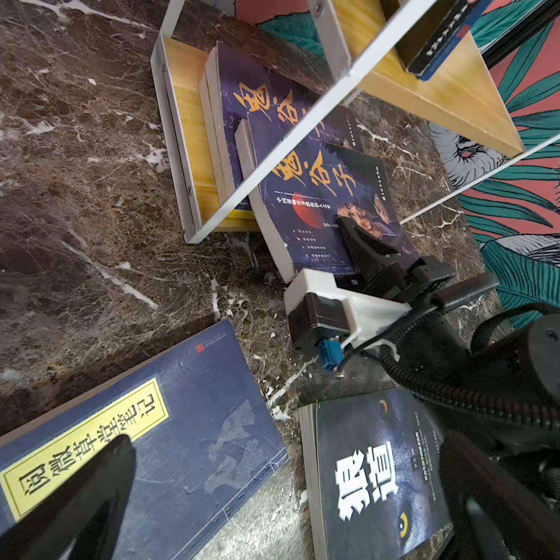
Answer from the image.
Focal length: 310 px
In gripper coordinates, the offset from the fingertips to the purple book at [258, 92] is two centimetres left, ten centimetres up and twenty-nine centimetres forward.
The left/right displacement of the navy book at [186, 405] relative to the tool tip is seven centimetres left.
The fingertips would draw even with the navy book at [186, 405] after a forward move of twelve centimetres.
